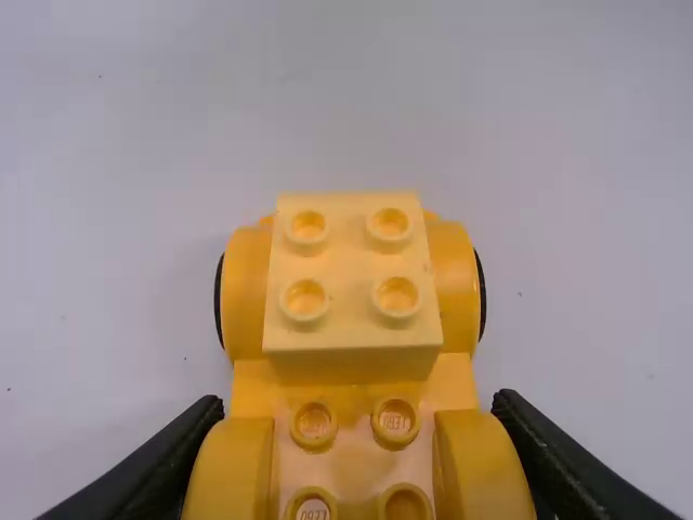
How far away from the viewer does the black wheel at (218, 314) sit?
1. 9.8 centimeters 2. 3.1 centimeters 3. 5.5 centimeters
1. 9.8 centimeters
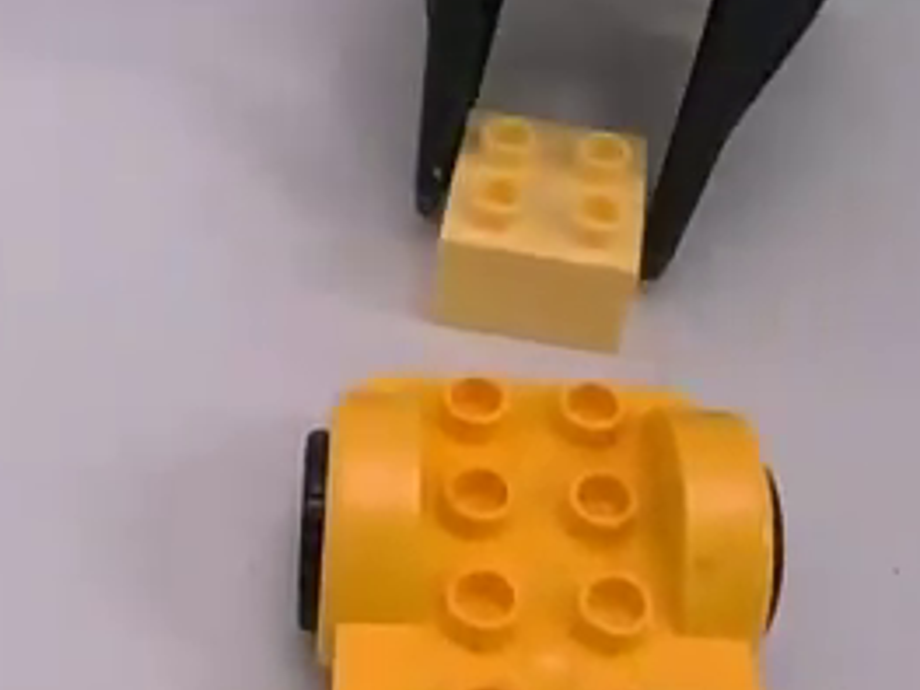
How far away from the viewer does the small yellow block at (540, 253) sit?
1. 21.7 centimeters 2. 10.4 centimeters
1. 21.7 centimeters
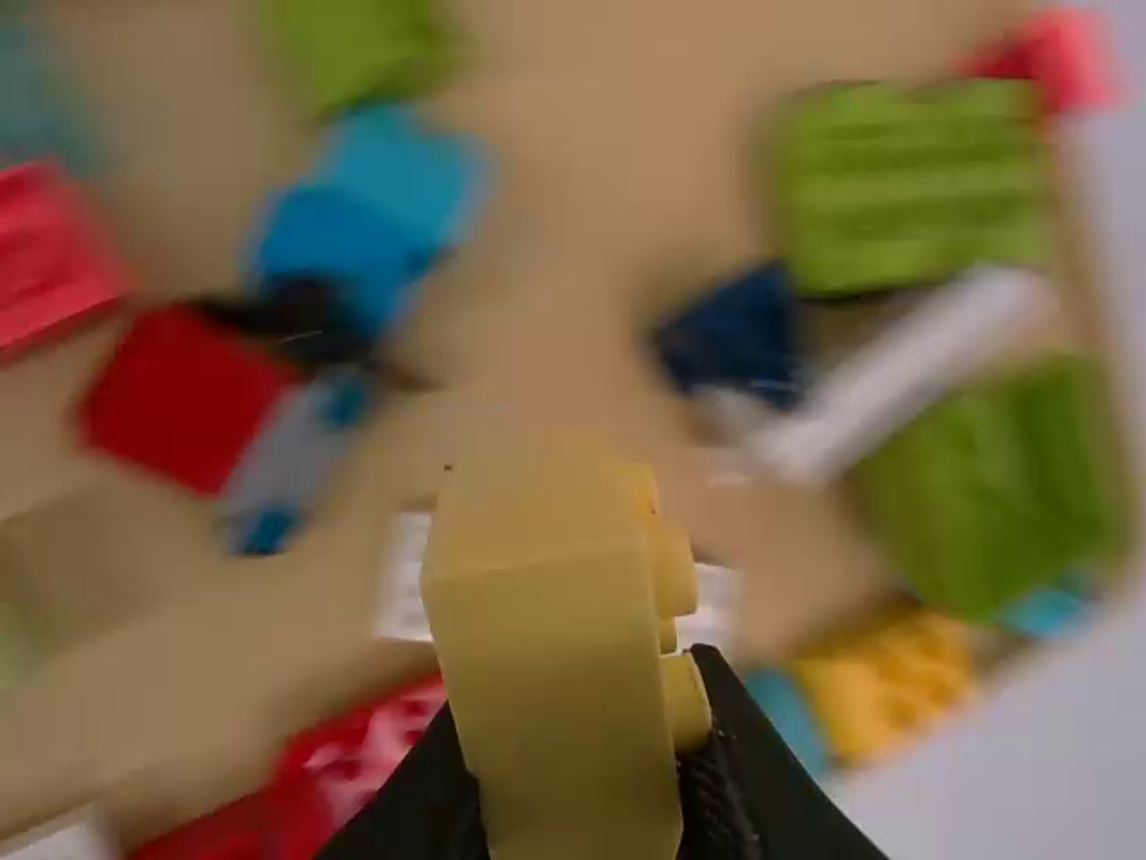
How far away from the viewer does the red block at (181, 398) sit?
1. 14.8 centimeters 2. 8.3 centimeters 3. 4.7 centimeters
1. 14.8 centimeters
